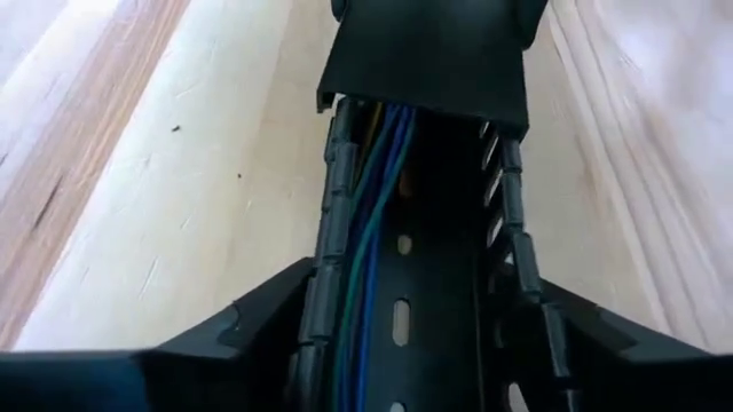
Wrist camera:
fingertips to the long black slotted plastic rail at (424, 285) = 0.7 centimeters
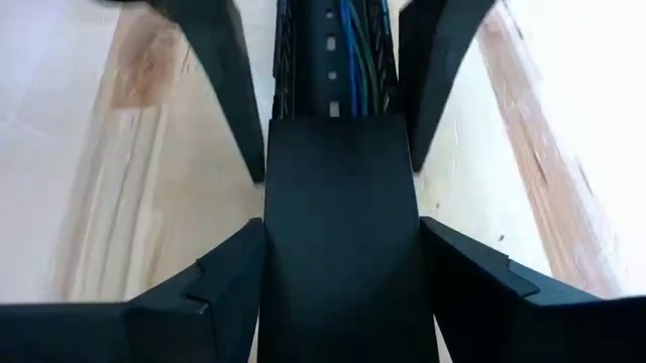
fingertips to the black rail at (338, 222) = 1.7 centimeters
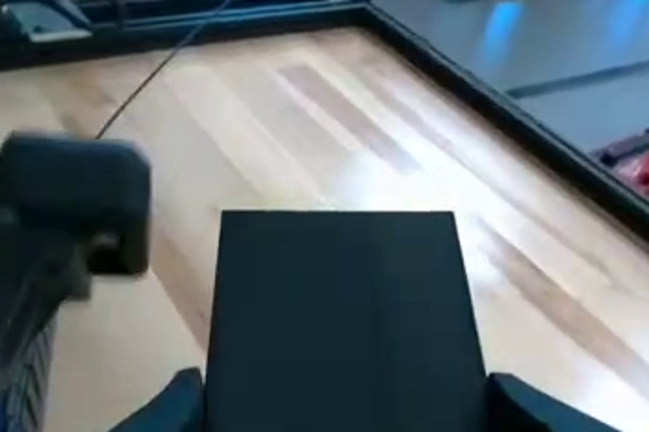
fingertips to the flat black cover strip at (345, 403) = 1.5 centimeters
